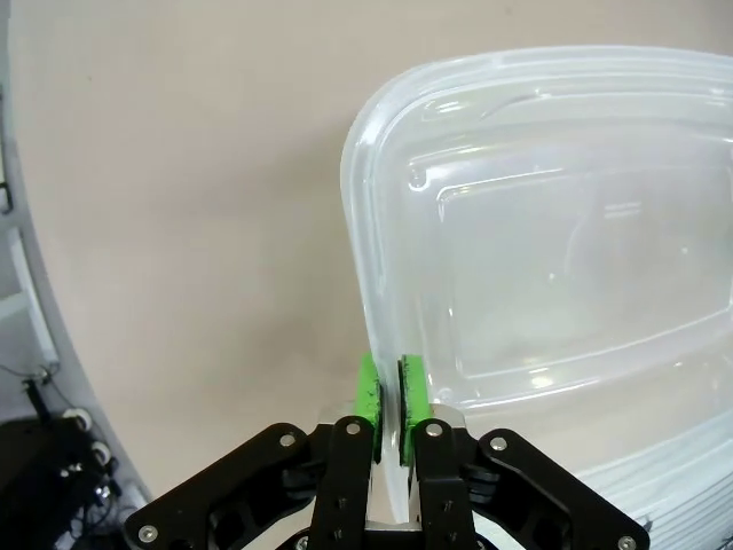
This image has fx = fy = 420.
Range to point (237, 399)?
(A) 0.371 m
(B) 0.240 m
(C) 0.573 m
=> B
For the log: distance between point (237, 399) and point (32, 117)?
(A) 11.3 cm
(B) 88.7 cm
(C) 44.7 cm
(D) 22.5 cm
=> D
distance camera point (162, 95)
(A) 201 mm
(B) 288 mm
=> A
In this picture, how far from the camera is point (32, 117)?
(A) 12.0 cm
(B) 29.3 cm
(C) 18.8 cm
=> C
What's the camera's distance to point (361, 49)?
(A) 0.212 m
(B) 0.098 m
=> A
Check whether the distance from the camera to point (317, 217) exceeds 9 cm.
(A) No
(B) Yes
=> B
